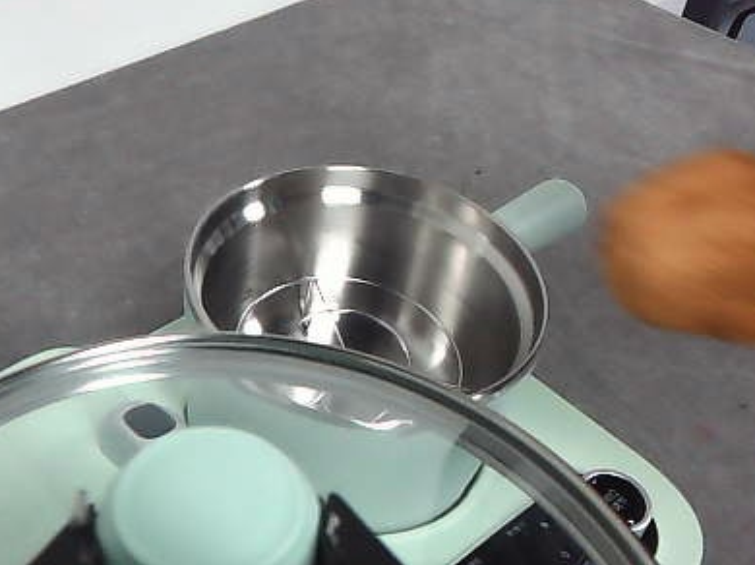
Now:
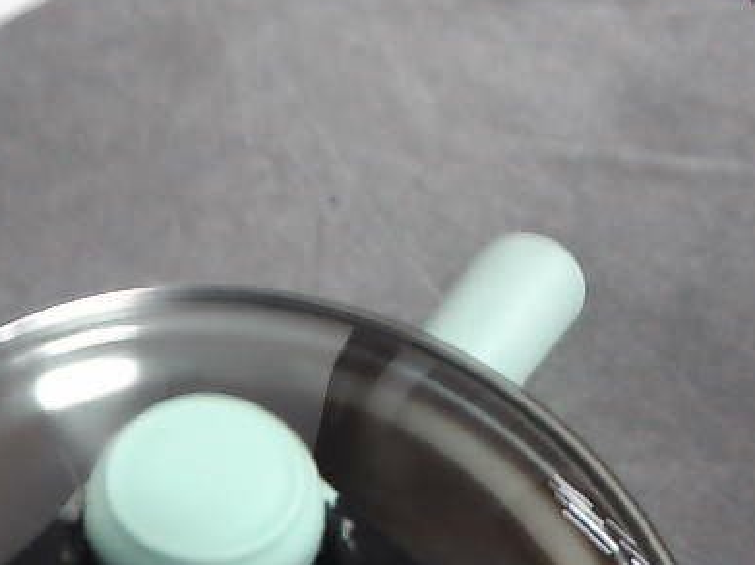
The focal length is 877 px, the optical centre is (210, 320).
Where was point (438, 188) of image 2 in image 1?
[553, 176]
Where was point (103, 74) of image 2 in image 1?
[339, 59]
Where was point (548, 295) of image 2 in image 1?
[564, 210]
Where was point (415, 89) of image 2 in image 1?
[560, 109]
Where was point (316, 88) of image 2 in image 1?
[488, 95]
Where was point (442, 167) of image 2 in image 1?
[561, 164]
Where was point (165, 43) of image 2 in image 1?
[387, 45]
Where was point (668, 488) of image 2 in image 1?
[637, 368]
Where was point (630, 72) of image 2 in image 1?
[728, 127]
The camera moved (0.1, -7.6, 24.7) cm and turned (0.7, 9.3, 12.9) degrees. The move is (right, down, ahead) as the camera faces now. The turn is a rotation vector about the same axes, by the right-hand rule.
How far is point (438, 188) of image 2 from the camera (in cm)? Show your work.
In image 1: (553, 176)
Lens distortion: small
Corrected for the turn = (553, 176) rotated by (-0.7, -9.3, -12.9) degrees = (361, 139)
Shift in x = 361 − 438 = -77 px
Pixels from centre = 361 − 210 = 151 px
Depth = (focal length × move right − pixels from centre × move ahead) ÷ shift = (877 × 0.1 − 151 × 24.7) ÷ (-77) = (87.7 − 3729.7) ÷ (-77) = -3642 ÷ (-77) = 47.3 cm
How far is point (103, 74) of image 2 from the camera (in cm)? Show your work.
In image 1: (339, 59)
Lens distortion: small
Corrected for the turn = (339, 59) rotated by (-0.7, -9.3, -12.9) degrees = (137, 66)
Shift in x = 137 − 103 = 34 px
Pixels from centre = 137 − 210 = -73 px
Depth = (focal length × move right − pixels from centre × move ahead) ÷ shift = (877 × 0.1 − (-73) × 24.7) ÷ 34 = (87.7 − (-1803.1)) ÷ 34 = 1890.8 ÷ 34 = 55.6 cm
